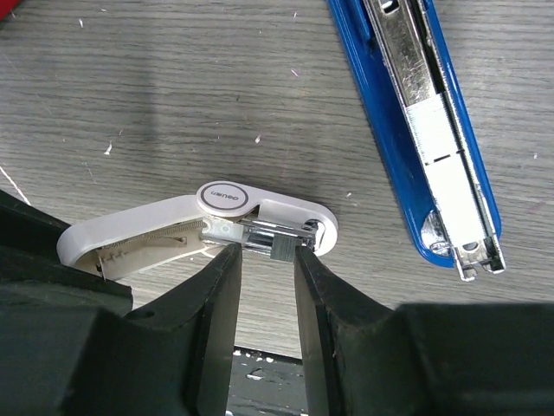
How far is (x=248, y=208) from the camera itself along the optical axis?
0.150 meters

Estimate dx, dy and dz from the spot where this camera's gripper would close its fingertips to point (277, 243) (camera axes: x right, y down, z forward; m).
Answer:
(0.004, -0.004, 0.000)

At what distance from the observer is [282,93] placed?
14.8cm

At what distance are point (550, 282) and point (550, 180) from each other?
51 mm

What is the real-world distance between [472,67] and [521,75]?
0.060 feet

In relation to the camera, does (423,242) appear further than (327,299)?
Yes

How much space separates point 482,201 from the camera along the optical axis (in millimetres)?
117

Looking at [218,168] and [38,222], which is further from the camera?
[218,168]

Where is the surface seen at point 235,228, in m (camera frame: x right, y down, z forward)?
(-0.016, 0.007, 0.149)

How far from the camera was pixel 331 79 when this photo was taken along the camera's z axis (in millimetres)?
142

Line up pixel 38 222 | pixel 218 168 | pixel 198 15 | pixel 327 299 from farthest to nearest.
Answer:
1. pixel 218 168
2. pixel 198 15
3. pixel 38 222
4. pixel 327 299

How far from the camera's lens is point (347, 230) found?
166 mm

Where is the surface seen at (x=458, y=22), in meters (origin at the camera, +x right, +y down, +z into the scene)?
(0.070, -0.071, 0.126)

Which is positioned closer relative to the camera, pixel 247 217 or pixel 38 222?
pixel 38 222

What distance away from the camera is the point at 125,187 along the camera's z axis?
181 millimetres

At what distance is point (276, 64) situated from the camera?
0.144 metres

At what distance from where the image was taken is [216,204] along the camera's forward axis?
0.481 ft

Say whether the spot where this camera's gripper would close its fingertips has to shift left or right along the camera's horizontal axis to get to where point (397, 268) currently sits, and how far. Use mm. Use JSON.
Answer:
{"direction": "right", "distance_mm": 65}

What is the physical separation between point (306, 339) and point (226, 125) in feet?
0.339

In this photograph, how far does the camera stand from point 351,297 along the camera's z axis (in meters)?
0.087

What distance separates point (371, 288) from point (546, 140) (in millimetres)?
99

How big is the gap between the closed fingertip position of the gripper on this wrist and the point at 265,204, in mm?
22

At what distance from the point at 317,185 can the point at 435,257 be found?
6.3cm

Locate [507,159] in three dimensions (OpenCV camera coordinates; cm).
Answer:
(9.8, -2.2, 14.1)

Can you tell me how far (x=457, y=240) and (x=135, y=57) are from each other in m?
0.155

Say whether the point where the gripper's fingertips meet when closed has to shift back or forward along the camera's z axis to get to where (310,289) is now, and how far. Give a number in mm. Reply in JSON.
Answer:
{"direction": "back", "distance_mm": 56}

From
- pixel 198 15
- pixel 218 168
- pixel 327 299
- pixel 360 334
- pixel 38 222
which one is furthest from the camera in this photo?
pixel 218 168
